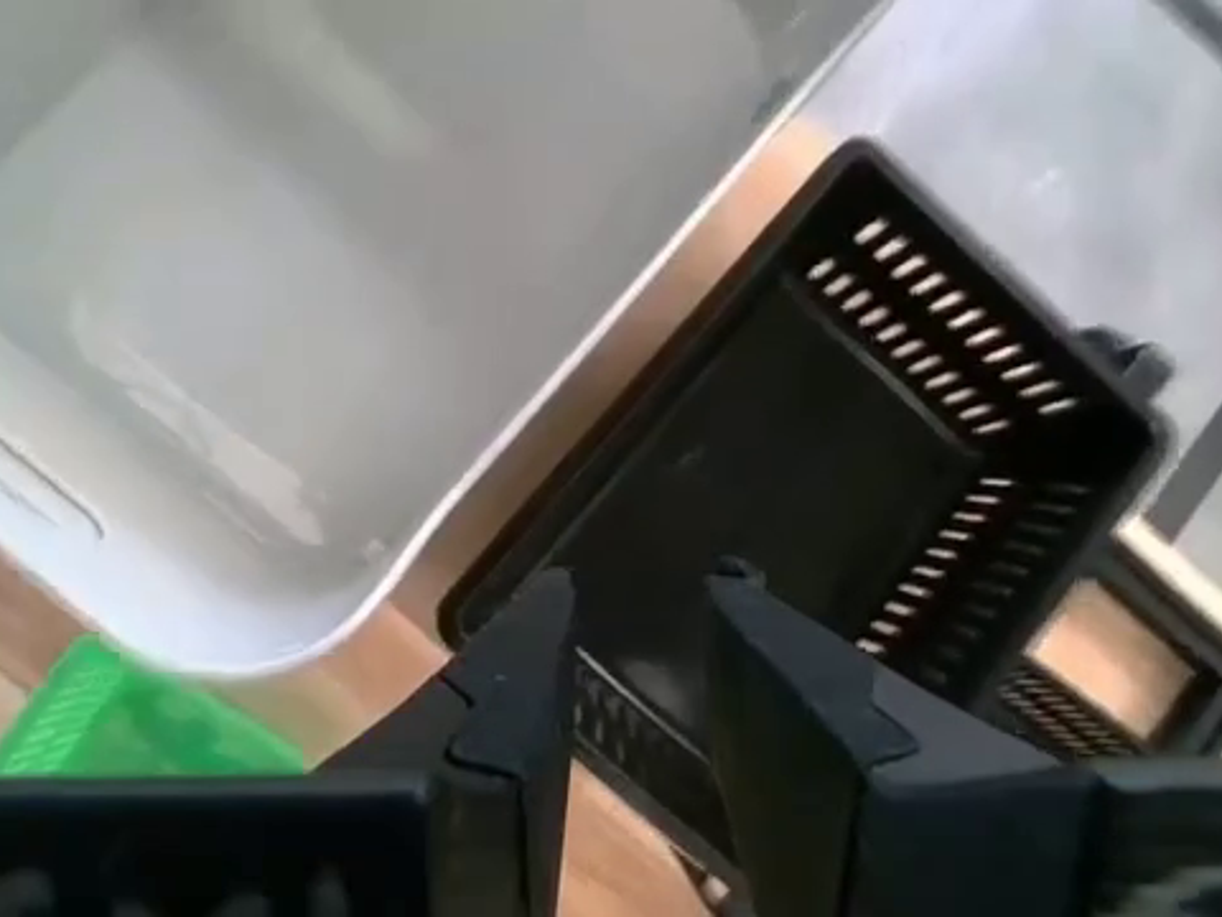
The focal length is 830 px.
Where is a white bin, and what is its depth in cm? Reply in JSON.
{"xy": [199, 357], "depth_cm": 19.3}
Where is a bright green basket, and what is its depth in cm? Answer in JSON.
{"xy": [115, 722], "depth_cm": 35.9}
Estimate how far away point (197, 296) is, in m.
0.194
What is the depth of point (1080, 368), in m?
0.208
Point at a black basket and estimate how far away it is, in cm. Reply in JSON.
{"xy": [871, 434], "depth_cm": 24.5}
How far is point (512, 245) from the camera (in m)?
0.204
